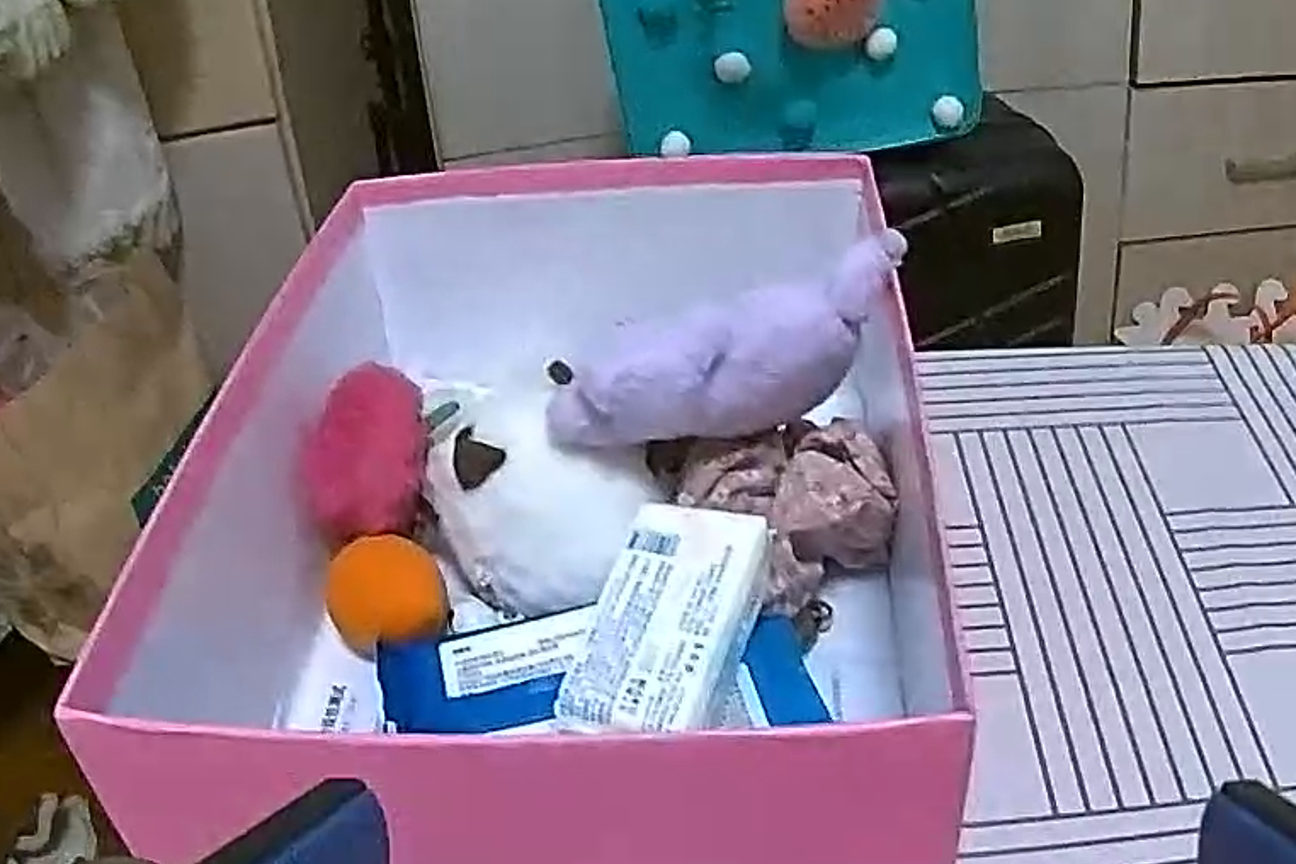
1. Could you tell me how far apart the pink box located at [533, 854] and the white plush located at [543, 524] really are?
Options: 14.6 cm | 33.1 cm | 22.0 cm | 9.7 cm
14.6 cm
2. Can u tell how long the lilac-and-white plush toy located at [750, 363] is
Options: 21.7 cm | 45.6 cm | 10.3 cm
10.3 cm
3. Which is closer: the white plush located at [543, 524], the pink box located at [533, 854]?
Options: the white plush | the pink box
the pink box
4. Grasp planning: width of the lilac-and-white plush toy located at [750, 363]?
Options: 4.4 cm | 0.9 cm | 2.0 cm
4.4 cm
